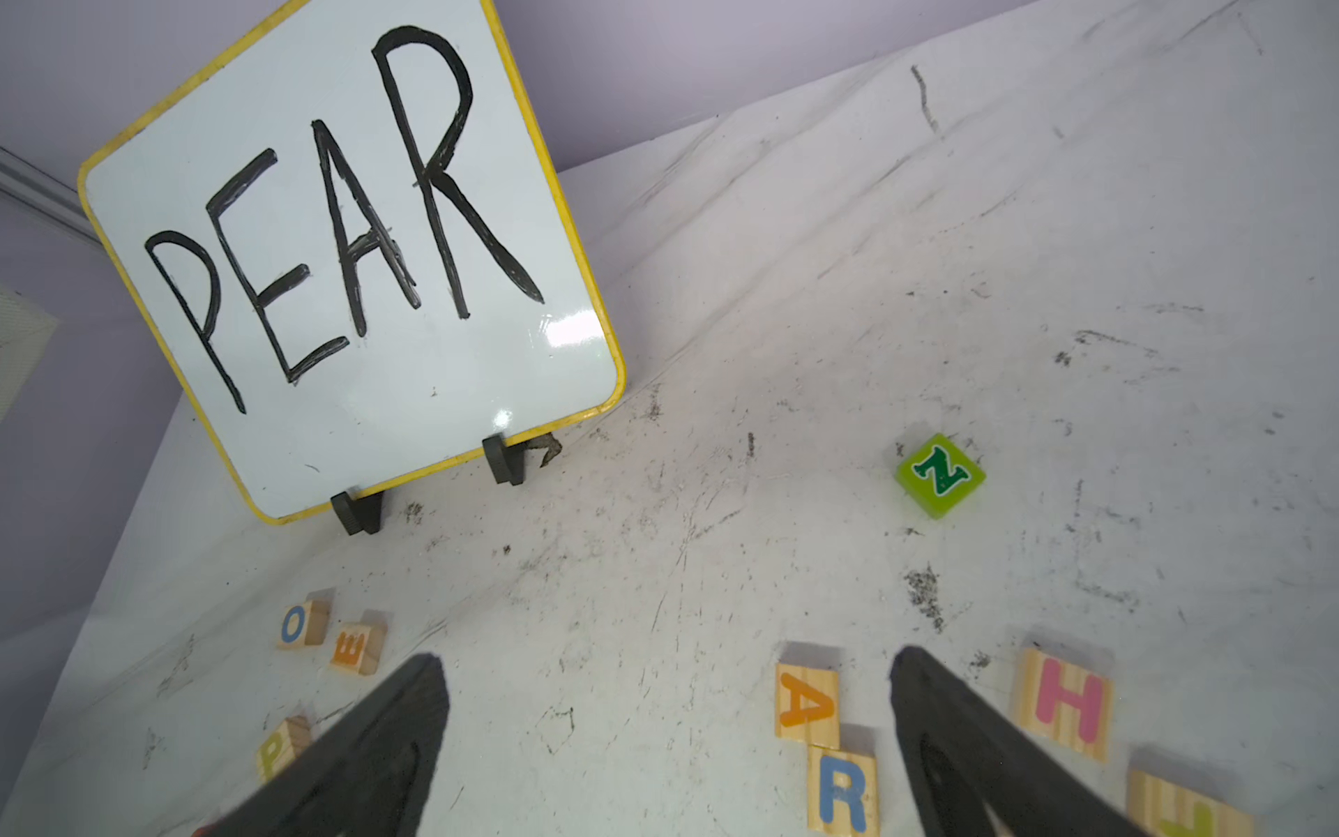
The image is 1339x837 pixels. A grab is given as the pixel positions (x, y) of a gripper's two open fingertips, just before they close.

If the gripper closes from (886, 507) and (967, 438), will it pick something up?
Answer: Yes

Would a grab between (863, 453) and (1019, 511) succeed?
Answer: Yes

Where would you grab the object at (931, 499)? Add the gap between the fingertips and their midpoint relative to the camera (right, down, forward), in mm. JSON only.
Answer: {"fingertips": [[897, 513], [974, 449]], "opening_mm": 52, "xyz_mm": [147, 36, 250]}

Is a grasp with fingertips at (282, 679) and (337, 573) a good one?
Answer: Yes

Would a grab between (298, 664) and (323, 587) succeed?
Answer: Yes

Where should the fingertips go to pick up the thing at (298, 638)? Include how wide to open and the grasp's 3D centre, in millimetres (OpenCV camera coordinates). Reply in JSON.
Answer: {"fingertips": [[298, 665], [321, 585]], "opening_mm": 53, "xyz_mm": [-271, 155, 362]}

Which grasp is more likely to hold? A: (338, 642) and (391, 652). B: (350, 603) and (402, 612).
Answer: A

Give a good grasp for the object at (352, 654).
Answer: [[356, 684], [372, 614]]

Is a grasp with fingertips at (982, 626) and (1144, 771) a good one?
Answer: No

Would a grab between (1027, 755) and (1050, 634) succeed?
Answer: Yes

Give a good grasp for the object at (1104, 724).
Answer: [[985, 671], [1133, 732]]

